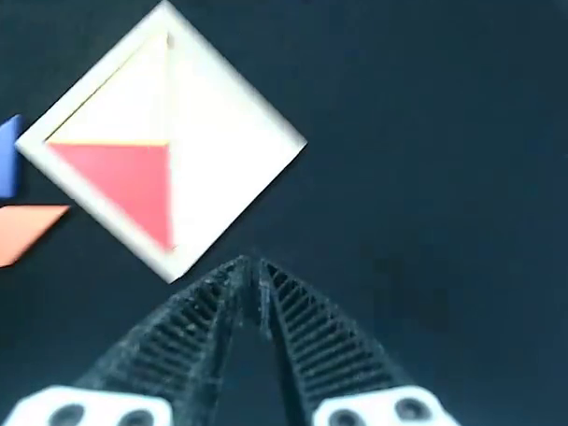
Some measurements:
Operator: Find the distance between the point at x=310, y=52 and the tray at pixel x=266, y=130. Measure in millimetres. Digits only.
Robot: 57
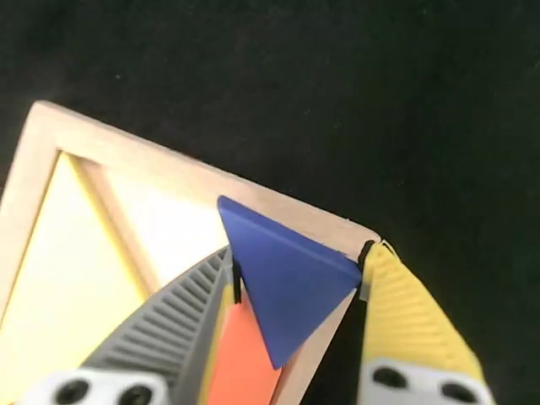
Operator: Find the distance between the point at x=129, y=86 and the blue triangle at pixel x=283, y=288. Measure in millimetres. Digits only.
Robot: 78
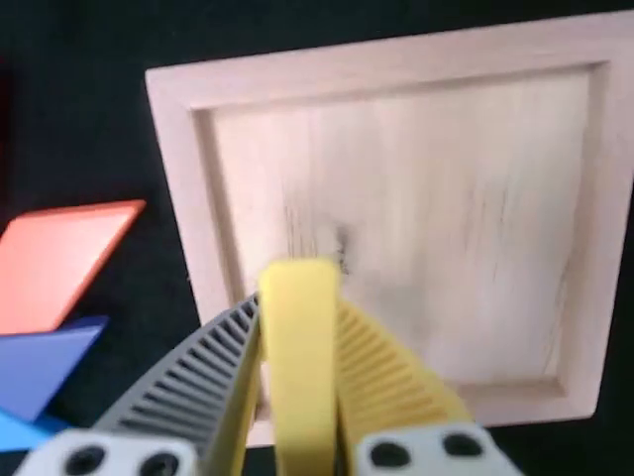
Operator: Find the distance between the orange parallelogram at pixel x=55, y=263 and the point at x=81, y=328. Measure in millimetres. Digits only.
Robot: 21
